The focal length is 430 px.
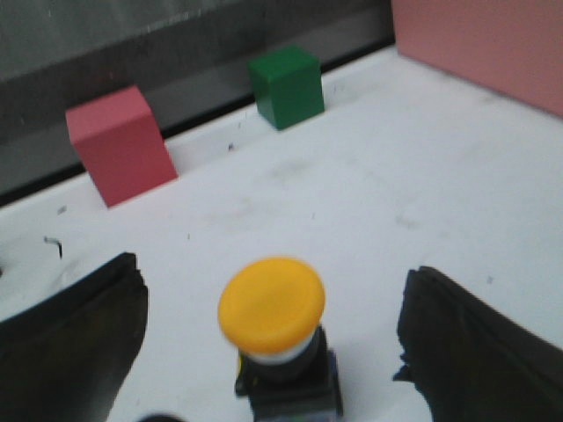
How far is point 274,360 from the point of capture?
14.4 cm

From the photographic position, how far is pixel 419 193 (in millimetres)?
285

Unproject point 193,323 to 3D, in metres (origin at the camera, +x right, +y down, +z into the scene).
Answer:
(-0.049, 0.073, 0.239)

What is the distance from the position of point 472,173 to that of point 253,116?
0.21m

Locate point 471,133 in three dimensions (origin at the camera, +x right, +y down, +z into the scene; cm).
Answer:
(14.2, -4.4, 32.4)

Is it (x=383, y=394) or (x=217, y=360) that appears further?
(x=217, y=360)

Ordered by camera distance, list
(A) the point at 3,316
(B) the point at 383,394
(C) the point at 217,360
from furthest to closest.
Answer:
1. (A) the point at 3,316
2. (C) the point at 217,360
3. (B) the point at 383,394

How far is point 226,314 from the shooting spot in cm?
14.6

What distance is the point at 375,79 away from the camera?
42.1 centimetres

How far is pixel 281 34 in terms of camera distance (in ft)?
1.35

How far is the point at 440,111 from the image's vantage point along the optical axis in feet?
1.17

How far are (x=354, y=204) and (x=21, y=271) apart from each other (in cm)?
23.4

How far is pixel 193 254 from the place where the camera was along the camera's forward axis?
0.926 feet

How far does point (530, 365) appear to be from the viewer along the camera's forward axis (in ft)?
0.23

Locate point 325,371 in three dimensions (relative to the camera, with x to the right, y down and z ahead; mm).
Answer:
(16, 68, 163)

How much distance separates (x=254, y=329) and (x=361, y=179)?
0.622 feet

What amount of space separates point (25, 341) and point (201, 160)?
1.011ft

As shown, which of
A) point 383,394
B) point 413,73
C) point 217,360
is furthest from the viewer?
point 413,73

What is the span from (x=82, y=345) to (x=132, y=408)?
14.9cm

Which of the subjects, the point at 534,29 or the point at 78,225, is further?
the point at 78,225

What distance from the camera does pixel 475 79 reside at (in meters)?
0.37

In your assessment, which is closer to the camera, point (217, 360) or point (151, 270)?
point (217, 360)

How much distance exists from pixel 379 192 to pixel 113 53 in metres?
0.24
